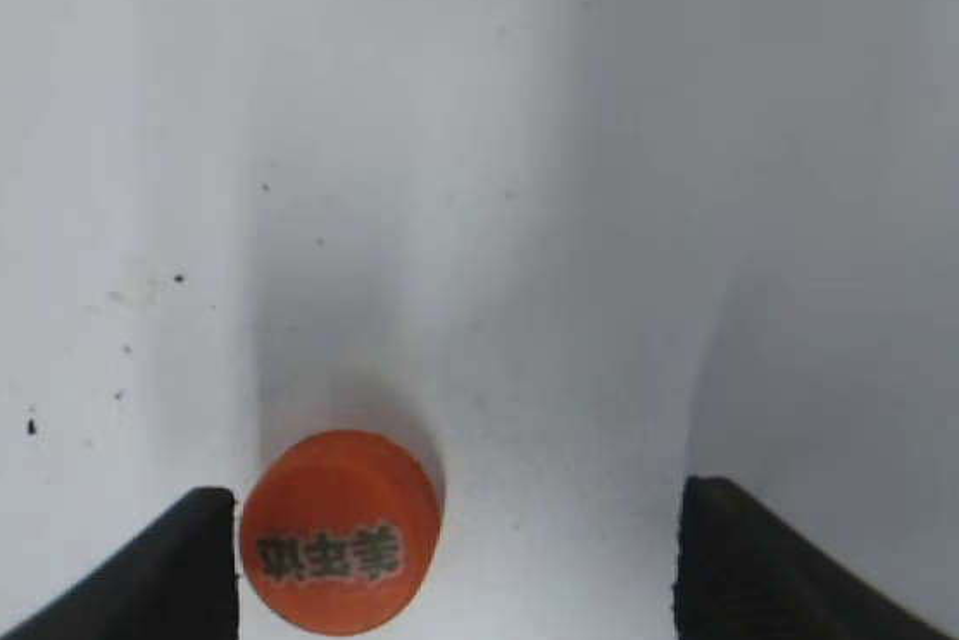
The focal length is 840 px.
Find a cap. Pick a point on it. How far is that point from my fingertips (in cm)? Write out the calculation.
Where the fingertips would meet: at (459, 549), depth ≈ 12.1 cm
Cap: at (340, 530), depth ≈ 12.2 cm
Ahead = object depth − fingertip depth = 12.2 − 12.1 = 0.1 cm
Right of the fingertips ≈ -1.7 cm
Down from the fingertips ≈ -0.3 cm
Straight-line distance = √(ahead² + right² + down²) = √(0.1² + (-1.7)² + (-0.3)²) = 1.7 cm
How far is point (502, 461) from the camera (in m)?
0.128
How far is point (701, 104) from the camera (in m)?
0.110
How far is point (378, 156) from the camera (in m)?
0.119
